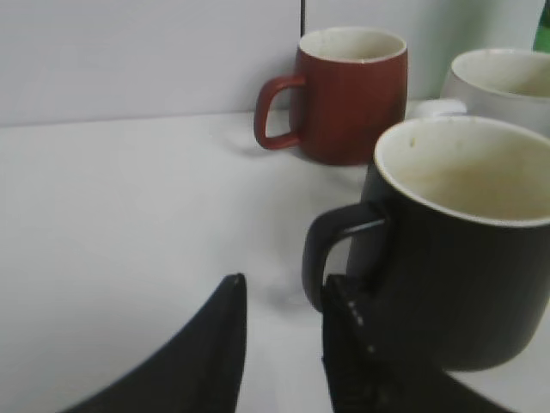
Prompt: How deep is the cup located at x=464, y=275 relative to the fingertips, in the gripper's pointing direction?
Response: about 1.1 inches

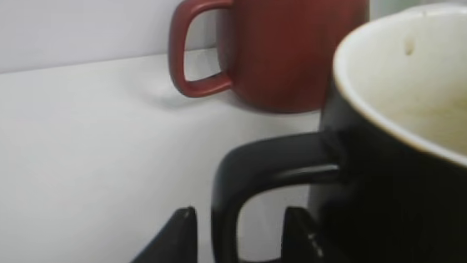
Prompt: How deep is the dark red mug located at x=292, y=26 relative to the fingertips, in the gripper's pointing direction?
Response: about 4.2 inches

